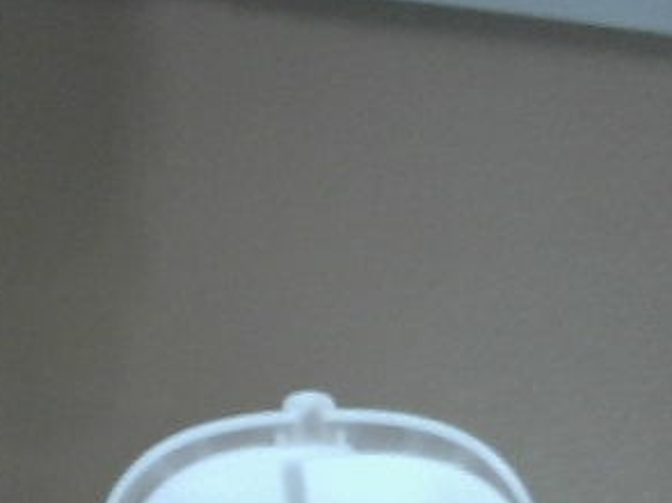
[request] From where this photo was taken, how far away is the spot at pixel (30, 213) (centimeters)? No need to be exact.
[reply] 25 centimeters, roughly.
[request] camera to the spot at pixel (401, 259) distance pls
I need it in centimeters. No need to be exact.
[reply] 27 centimeters, roughly.
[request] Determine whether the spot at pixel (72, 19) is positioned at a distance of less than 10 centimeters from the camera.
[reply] no
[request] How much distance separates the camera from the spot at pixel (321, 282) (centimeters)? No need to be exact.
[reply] I'd say 27 centimeters.
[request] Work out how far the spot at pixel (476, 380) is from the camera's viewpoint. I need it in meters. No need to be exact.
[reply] 0.28 meters or so.
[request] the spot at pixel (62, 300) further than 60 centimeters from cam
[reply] no
